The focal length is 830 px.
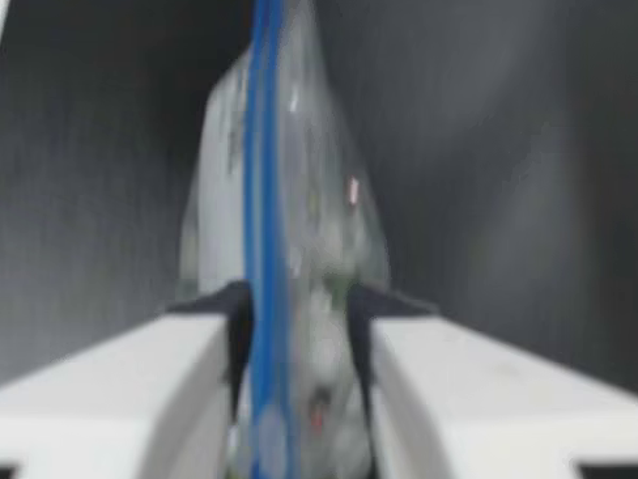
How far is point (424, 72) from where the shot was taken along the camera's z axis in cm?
41.2

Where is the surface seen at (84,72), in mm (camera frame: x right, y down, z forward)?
(-108, -77, 385)

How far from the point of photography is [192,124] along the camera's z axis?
1.243 ft

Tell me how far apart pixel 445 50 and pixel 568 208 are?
0.102m

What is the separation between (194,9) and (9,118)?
10.6cm

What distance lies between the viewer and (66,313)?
32.7cm

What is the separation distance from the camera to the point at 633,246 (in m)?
0.379

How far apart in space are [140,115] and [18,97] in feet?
0.180

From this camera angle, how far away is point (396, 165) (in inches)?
15.07

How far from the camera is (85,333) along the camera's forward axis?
324 mm

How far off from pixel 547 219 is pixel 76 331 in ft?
0.691

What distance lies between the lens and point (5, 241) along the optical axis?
13.31 inches

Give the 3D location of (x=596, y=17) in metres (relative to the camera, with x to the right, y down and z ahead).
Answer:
(0.146, -0.117, 0.446)

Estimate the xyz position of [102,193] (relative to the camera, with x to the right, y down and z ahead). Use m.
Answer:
(-0.093, -0.020, 0.356)

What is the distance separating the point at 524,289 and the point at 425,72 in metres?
0.122

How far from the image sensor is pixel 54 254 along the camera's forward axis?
1.111ft

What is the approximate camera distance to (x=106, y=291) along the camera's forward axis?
0.334 meters

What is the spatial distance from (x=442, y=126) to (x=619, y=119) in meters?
0.091
